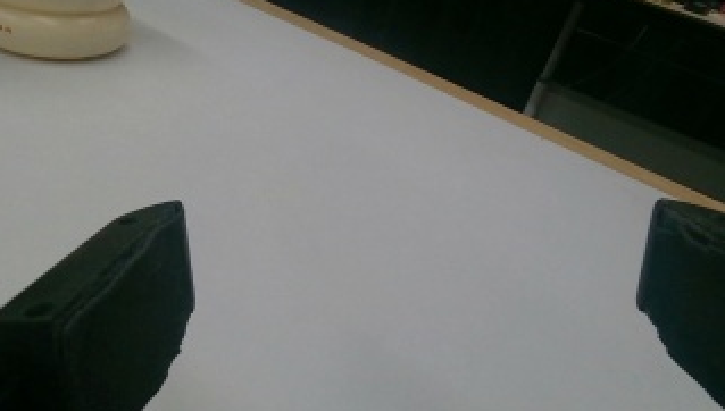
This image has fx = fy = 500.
[INFO] nearer item, pixel (55, 114) vs pixel (669, 62): Pixel (55, 114)
[INFO] pixel (689, 21) distance from viewpoint: 1006mm
[INFO] depth at pixel (62, 121): 280mm
[INFO] real distance pixel (62, 121) to pixel (448, 255): 230mm
[INFO] measured depth of pixel (448, 255): 268mm
[INFO] d(pixel (655, 334), pixel (669, 62)): 1583mm
[INFO] measured depth of pixel (496, 330): 230mm
[INFO] pixel (496, 330)–pixel (55, 114) distance: 269mm
